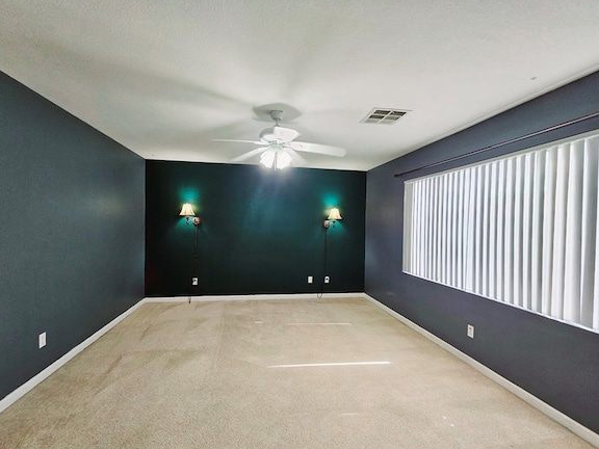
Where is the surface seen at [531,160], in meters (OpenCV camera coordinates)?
(1.89, -0.52, 2.36)

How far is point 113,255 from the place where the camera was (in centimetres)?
370

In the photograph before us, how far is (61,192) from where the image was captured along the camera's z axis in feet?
8.72

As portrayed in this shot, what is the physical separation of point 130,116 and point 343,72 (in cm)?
221

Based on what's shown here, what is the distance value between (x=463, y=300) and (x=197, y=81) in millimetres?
3307

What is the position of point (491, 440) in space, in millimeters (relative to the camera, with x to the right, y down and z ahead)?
(1275, 1438, 1902)

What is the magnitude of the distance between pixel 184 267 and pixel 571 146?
516 centimetres

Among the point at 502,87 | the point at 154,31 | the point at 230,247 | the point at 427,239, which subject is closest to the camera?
the point at 154,31

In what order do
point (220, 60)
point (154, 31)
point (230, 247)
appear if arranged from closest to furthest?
point (154, 31)
point (220, 60)
point (230, 247)

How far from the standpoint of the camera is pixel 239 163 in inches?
200

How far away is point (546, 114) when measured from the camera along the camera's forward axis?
88.5 inches

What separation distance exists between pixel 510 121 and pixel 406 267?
231cm

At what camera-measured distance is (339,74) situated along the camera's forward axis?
6.50ft

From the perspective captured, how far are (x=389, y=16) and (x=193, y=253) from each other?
4.61 m

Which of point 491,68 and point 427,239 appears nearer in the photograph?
point 491,68

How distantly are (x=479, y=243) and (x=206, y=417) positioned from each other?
2916mm

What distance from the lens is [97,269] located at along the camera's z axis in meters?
3.29

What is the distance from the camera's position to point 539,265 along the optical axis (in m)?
2.29

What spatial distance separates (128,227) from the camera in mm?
4167

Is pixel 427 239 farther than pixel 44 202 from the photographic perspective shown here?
Yes

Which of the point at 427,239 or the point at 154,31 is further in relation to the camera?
the point at 427,239

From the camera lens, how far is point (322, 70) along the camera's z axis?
1929mm

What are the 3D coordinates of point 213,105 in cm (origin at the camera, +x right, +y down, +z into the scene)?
(-77, -106, 249)
